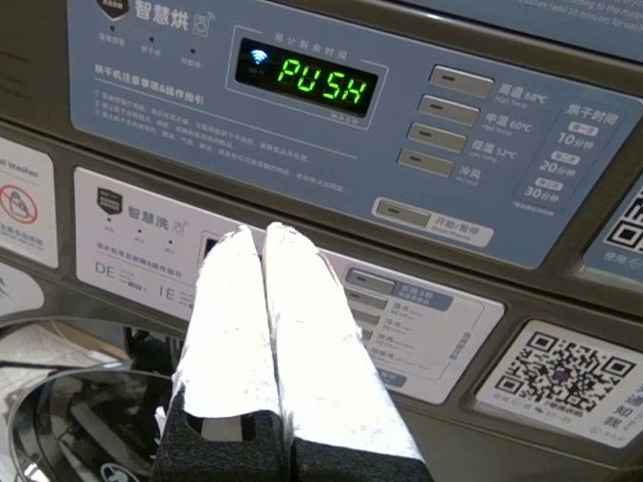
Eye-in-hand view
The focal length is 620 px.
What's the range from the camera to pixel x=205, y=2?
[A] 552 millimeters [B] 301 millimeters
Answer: [B] 301 millimeters
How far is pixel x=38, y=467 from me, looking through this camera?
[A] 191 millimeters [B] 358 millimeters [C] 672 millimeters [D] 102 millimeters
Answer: [C] 672 millimeters
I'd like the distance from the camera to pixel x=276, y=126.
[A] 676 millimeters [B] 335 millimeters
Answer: [B] 335 millimeters
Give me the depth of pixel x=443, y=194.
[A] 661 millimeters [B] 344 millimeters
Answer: [B] 344 millimeters
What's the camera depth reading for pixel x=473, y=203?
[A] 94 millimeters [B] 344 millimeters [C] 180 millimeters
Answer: [B] 344 millimeters
